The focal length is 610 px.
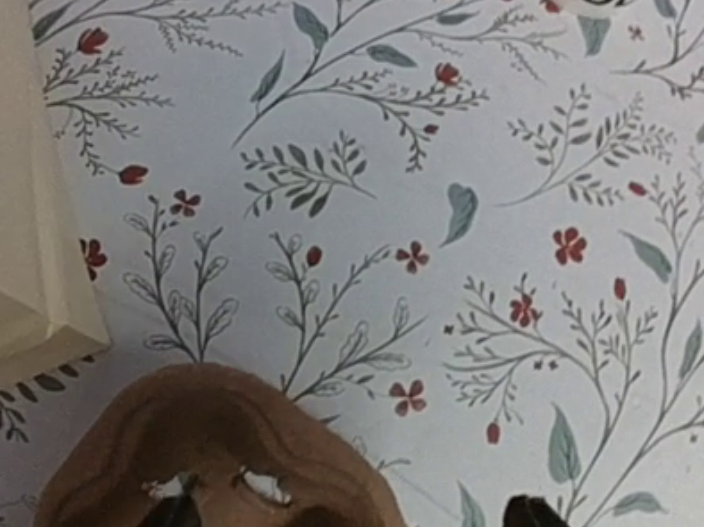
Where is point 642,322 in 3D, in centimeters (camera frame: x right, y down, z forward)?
(12.4, 2.7, 24.0)

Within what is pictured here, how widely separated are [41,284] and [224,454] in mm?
90

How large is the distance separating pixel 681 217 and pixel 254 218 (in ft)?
0.633

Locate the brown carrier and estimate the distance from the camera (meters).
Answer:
[293,470], 0.174 meters

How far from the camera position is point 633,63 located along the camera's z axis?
10.88 inches

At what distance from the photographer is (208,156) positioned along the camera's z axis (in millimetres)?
242

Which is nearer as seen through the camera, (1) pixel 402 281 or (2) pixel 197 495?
(2) pixel 197 495

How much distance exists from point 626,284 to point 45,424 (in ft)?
0.796

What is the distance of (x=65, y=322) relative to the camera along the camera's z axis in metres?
0.173

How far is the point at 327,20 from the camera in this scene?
0.870ft

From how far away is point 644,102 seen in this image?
0.887 ft

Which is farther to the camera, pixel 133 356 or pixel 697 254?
pixel 697 254

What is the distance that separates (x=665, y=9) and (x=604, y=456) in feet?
0.790

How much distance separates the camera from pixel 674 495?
0.221 metres

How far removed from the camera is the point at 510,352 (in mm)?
232

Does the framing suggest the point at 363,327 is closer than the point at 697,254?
Yes

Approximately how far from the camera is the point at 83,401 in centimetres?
21.2

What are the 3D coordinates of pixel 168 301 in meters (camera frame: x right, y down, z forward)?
(-0.070, 0.015, 0.226)
